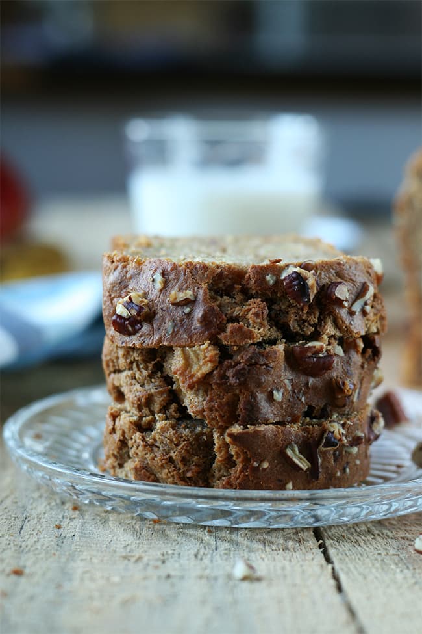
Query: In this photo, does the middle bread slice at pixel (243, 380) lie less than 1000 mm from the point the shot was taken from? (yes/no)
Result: Yes.
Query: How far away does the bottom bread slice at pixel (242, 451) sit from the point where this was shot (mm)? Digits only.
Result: 442
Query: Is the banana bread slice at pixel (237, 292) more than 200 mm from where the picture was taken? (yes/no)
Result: Yes.
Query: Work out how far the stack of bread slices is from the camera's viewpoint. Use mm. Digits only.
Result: 439
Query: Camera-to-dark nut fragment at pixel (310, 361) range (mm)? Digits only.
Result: 443
